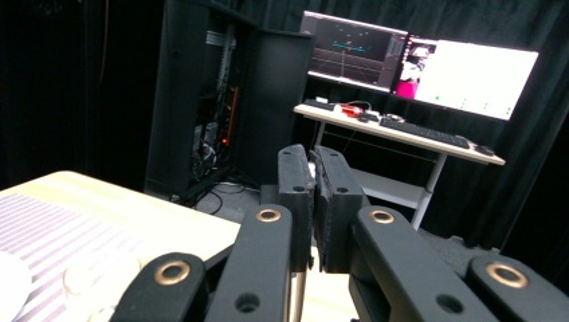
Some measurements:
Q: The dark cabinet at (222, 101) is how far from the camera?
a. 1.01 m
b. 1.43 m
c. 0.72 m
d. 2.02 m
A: d. 2.02 m
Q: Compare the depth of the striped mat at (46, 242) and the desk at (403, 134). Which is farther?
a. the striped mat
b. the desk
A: b. the desk
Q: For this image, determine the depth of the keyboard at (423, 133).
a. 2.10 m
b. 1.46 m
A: b. 1.46 m
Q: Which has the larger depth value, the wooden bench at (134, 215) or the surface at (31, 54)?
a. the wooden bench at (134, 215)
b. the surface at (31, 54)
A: b. the surface at (31, 54)
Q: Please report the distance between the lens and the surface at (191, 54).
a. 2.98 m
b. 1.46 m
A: b. 1.46 m
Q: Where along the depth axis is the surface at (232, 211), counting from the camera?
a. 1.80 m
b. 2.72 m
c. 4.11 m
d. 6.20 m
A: a. 1.80 m
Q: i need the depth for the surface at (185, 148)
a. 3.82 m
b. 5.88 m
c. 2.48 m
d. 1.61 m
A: d. 1.61 m
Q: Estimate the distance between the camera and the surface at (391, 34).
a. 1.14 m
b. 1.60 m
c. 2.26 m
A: b. 1.60 m
